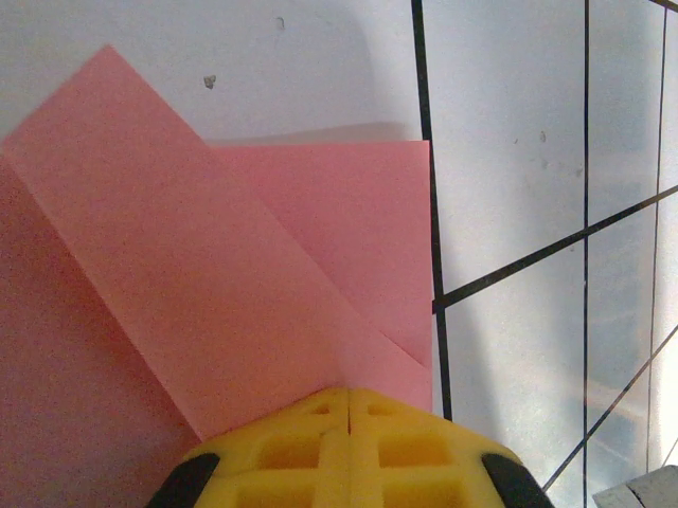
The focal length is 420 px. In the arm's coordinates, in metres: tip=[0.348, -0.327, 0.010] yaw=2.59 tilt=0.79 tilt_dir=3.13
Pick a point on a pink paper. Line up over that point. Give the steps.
Pink paper: pixel (244, 328)
Going straight down, the gripper lands at: (338, 406)
Gap right in the picture ≈ -0.024 m
Gap up in the picture ≈ 0.023 m
Picture right, in the arm's axes = (cos(yaw), sin(yaw)) = (cos(2.59), sin(2.59)) = (-0.852, 0.524)
Picture up, in the arm's axes = (-sin(yaw), cos(yaw)) = (-0.524, -0.852)
Move = gap right × picture right + gap up × picture up = -0.024 × (-0.852, 0.524) + 0.023 × (-0.524, -0.852) = (0.008, -0.032) m
Target = tip + move = (0.348, -0.327) + (0.008, -0.032) = (0.356, -0.359) m
Length of the move = √(0.008² + (-0.032)²) = 0.033 m
Lined up already (within 0.02 m)? 0.033 ≥ 0.02, so no
